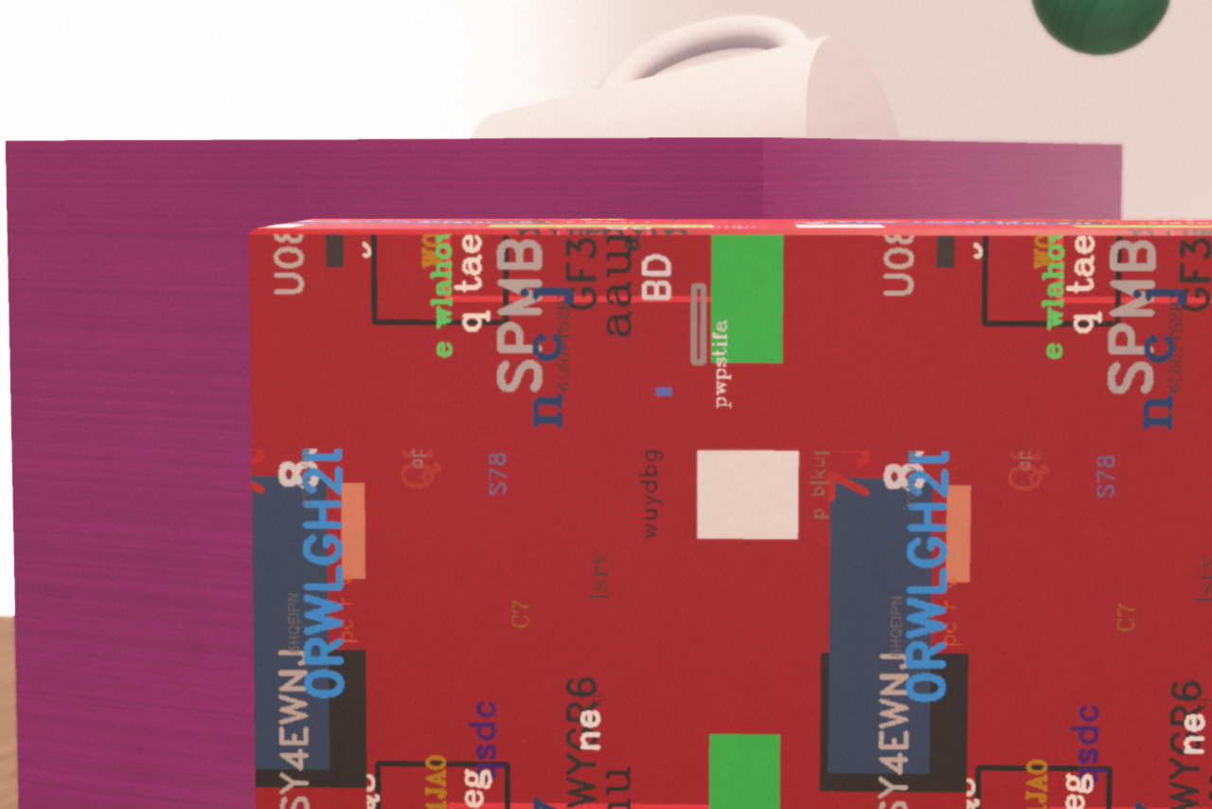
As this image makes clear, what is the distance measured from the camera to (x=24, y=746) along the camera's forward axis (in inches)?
25.99

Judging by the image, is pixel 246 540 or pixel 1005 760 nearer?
pixel 1005 760

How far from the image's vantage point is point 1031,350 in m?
0.366

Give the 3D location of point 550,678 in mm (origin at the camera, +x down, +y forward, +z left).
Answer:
(39, 372, 8)

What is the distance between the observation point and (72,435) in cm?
64.6

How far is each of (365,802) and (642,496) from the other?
0.193 ft

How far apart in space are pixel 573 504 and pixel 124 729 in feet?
1.005

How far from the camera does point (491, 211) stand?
1.939 ft

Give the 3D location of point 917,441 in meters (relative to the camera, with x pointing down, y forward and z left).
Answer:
(0.005, 0.367, -0.043)

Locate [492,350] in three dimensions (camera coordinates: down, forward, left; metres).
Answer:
(-0.007, 0.368, 0.016)

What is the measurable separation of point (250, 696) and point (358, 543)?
268mm

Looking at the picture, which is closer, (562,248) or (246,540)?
(562,248)

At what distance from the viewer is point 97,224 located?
0.637 meters

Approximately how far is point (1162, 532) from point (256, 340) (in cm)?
12.9

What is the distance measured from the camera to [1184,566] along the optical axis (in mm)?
368

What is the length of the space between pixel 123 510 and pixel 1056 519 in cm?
32.7

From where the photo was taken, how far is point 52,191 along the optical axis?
0.642m

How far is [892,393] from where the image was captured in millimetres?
367

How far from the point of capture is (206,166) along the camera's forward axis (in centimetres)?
62.2

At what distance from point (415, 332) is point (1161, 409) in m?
0.104
